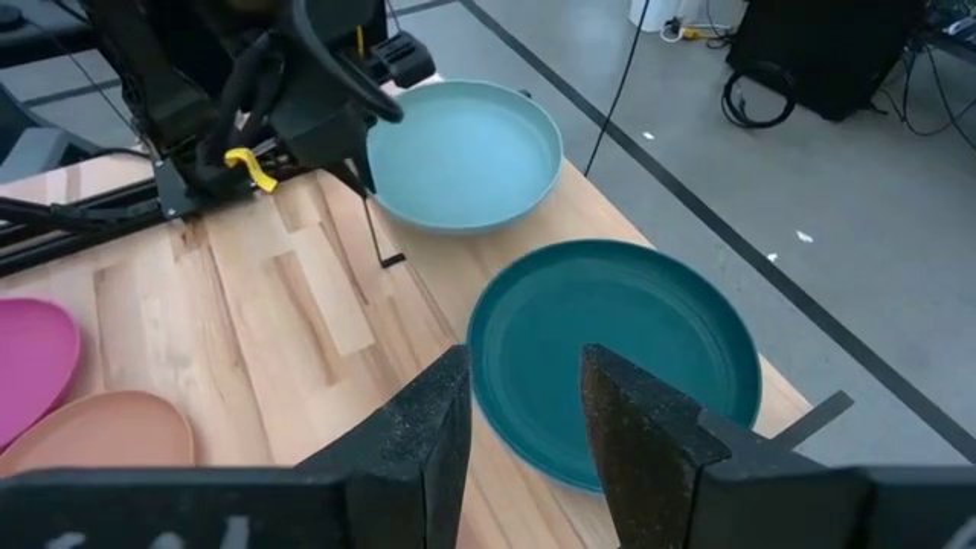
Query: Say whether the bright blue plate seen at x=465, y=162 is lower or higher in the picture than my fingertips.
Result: higher
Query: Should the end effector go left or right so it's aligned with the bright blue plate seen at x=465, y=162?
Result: left
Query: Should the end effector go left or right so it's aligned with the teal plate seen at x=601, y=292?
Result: right
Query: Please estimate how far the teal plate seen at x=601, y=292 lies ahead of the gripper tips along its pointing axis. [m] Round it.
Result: 0.26 m
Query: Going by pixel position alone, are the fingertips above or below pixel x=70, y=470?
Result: above
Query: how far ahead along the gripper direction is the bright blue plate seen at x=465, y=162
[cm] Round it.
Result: 42 cm
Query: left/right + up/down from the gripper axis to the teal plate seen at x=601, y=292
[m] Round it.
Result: right: 0.08 m, down: 0.09 m
